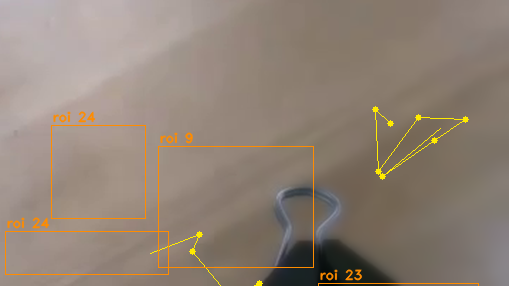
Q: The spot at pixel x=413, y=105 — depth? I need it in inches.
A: 5.0 in
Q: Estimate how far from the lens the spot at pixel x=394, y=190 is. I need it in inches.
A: 4.7 in
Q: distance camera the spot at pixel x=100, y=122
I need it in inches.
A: 5.8 in
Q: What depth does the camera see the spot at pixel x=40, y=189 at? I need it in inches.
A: 5.6 in
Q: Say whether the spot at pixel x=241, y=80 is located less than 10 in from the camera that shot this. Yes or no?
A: yes
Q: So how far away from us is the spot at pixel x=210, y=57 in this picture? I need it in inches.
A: 5.7 in
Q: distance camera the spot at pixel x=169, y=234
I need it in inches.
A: 5.1 in
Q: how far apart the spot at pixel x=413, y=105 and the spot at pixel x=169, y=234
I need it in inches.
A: 3.0 in
